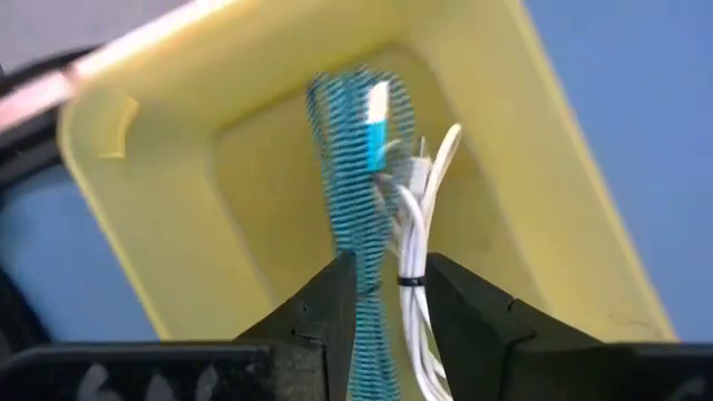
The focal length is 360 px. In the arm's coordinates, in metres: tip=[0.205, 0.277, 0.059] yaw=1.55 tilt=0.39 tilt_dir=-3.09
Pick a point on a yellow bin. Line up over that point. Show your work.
Yellow bin: pixel (223, 167)
Spot straight below the gripper: (389, 258)
Gap right in the picture: about -0.076 m
Gap up in the picture: about 0.038 m
Picture right, in the arm's axes = (cos(yaw), sin(yaw)) = (cos(1.55), sin(1.55)) = (0.021, 1.000)
Picture up, in the arm's axes = (-sin(yaw), cos(yaw)) = (-1.000, 0.021)
Move = gap right * picture right + gap up * picture up = -0.076 * (0.021, 1.000) + 0.038 * (-1.000, 0.021) = (-0.040, -0.075) m
Target = tip + move = (0.205, 0.277) + (-0.040, -0.075) = (0.165, 0.202) m
Length of the move = sqrt((-0.040)^2 + (-0.075)^2) = 0.085 m
Already lined up (within 0.02 m)? 0.085 >= 0.02, so no
